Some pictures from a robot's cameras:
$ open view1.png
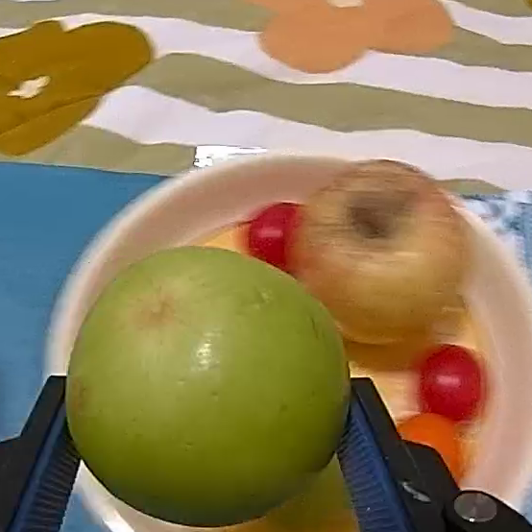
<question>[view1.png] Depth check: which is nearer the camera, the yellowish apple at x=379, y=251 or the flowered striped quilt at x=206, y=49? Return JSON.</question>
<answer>{"answer": "yellowish apple"}</answer>
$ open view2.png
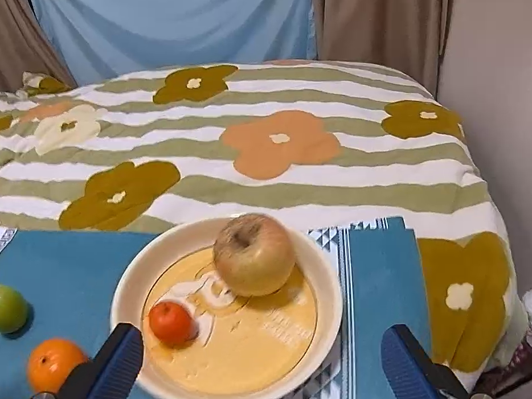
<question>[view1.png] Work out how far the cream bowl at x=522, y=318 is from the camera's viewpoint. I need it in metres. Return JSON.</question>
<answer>{"answer_m": 0.219}</answer>
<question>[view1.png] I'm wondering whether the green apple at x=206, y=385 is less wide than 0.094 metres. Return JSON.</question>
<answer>{"answer": true}</answer>
